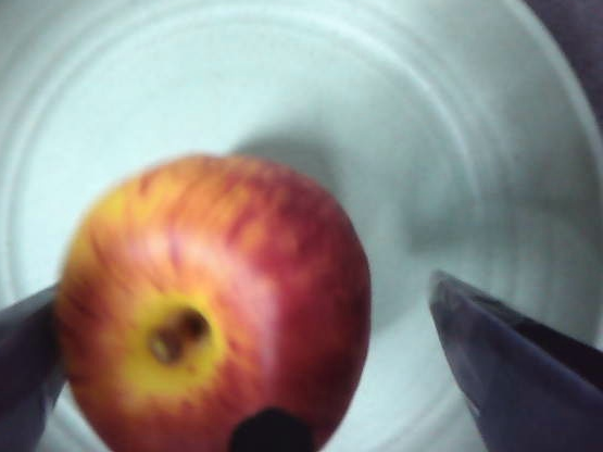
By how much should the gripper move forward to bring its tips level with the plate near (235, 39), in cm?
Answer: 3.9 cm
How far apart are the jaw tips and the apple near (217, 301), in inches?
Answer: 2.0 in
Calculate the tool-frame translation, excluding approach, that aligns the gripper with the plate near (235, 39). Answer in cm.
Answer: left: 0.8 cm; up: 6.1 cm
